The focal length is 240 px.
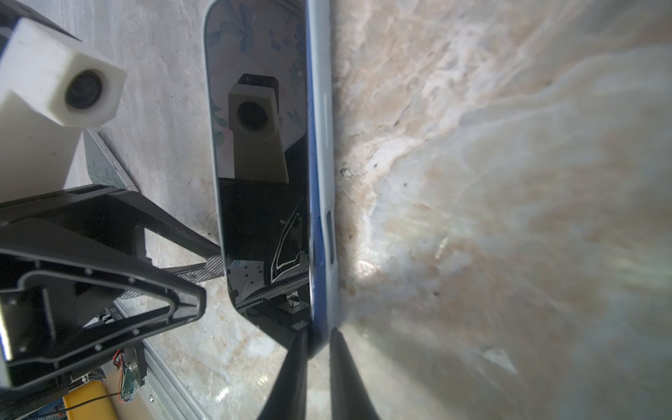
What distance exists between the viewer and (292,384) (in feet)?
0.218

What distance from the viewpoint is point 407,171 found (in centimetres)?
7.9

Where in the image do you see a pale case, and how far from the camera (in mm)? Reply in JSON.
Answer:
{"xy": [324, 145], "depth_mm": 89}

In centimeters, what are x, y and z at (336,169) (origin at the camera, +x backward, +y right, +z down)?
(-9.5, 0.7, -1.5)

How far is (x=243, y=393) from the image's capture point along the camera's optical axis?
6.91 inches

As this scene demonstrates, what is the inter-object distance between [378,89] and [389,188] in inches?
1.25

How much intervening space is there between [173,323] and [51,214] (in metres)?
0.076

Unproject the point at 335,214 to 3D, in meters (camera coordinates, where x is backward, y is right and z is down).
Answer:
(-0.099, 0.007, 0.001)

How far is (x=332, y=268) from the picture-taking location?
97 millimetres

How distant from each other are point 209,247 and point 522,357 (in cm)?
15.2

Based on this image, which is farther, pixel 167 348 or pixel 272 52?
pixel 167 348

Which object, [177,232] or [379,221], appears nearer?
[379,221]

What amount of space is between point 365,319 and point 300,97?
0.298ft

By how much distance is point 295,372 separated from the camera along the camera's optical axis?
70mm

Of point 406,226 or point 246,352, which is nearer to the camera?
point 406,226

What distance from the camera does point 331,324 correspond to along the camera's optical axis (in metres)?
0.101

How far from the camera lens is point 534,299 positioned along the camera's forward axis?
6.4 centimetres

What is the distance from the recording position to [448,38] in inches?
2.59
